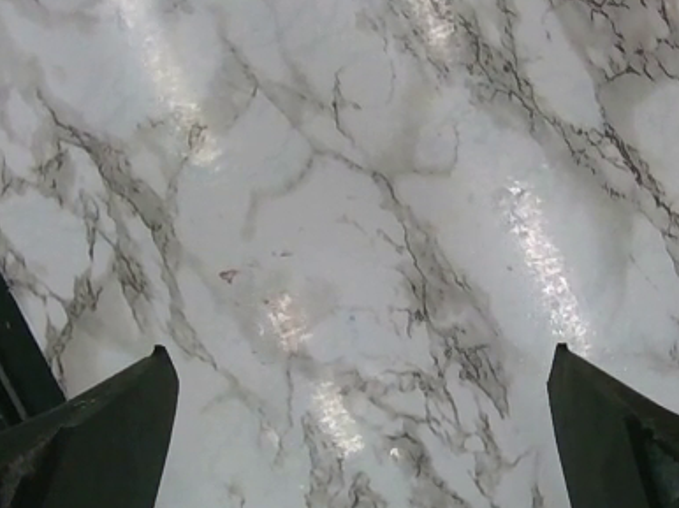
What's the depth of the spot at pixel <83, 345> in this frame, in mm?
Depth: 362 mm.
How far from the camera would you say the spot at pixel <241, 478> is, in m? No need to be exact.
Somewhere near 0.36 m.
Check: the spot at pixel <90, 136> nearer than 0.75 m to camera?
Yes
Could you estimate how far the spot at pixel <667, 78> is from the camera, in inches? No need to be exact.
The camera is 12 in from the spot at pixel <667, 78>.
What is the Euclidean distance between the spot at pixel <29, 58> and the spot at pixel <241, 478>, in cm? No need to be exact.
Close to 23 cm.
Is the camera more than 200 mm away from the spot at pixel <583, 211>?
Yes
